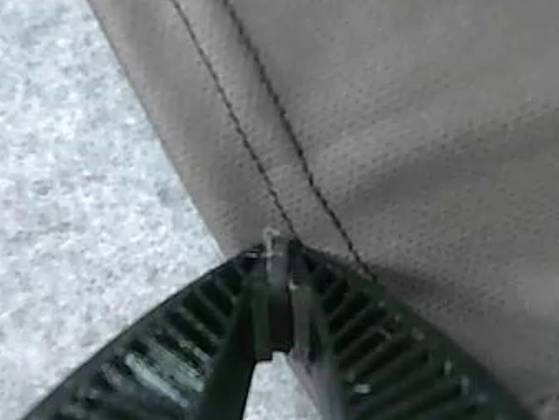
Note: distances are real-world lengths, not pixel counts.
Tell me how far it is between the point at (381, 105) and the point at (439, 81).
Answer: They're about 0.010 meters apart.
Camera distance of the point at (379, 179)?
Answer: Roughly 0.118 meters.
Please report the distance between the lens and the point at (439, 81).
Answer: It's roughly 0.114 meters from the lens.
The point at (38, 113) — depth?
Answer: The depth is 0.123 meters.
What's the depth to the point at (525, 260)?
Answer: That's 0.119 meters.
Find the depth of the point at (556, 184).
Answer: That's 0.116 meters.
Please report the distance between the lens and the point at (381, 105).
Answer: Around 0.115 meters.
